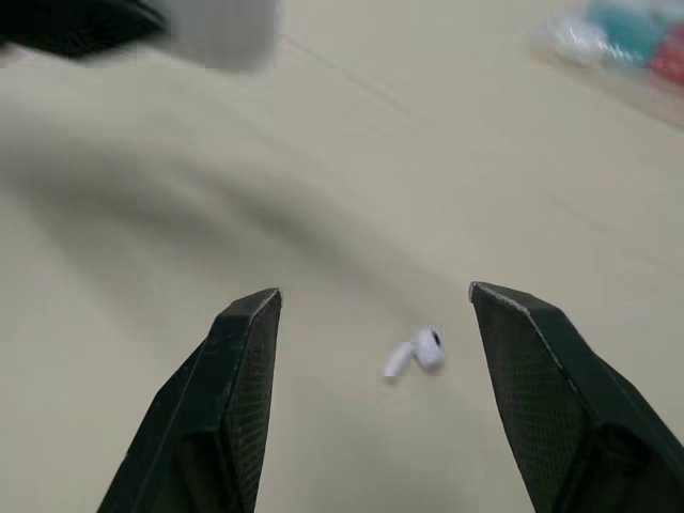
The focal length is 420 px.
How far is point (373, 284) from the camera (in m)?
0.21
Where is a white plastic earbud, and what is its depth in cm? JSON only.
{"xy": [423, 346], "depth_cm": 18.7}
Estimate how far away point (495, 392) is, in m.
0.09
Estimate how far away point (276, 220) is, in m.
0.23
